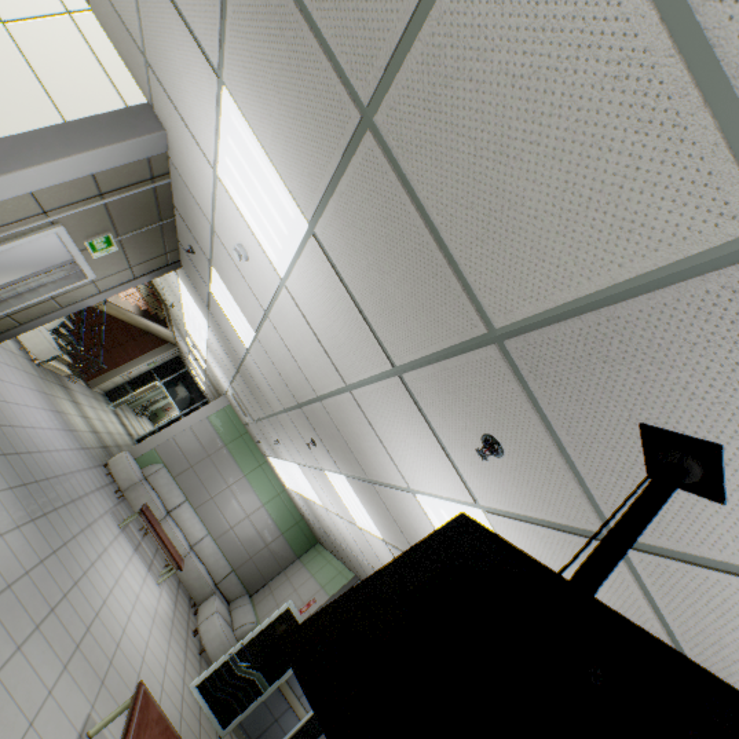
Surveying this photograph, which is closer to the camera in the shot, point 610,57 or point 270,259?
point 610,57

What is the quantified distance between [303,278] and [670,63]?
100 inches

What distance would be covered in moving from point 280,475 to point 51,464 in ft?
17.0

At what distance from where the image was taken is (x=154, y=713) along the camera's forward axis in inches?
180

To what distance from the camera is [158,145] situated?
162 inches

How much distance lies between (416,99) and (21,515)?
6892 millimetres

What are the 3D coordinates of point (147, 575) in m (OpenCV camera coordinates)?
(-4.45, 4.16, 9.40)

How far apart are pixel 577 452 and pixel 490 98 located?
4.29ft

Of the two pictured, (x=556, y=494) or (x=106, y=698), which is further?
(x=106, y=698)

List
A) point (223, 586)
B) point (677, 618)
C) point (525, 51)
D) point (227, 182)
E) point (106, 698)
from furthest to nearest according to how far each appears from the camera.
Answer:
point (223, 586)
point (106, 698)
point (227, 182)
point (677, 618)
point (525, 51)

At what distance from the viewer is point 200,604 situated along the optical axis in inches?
440

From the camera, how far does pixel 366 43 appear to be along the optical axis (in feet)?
4.91

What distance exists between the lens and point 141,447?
471 inches

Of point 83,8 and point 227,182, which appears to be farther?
point 83,8

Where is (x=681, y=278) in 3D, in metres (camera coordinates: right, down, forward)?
(0.79, -0.23, 1.06)

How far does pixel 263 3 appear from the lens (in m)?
1.86

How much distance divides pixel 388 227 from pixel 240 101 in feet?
4.36

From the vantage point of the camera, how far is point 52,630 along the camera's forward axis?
197 inches

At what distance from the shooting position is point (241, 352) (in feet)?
22.6

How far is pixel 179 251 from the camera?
662cm

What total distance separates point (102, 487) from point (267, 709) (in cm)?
570

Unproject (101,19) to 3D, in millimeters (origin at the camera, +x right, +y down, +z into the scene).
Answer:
(-2300, -3020, 3846)

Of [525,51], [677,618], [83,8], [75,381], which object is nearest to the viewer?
[525,51]
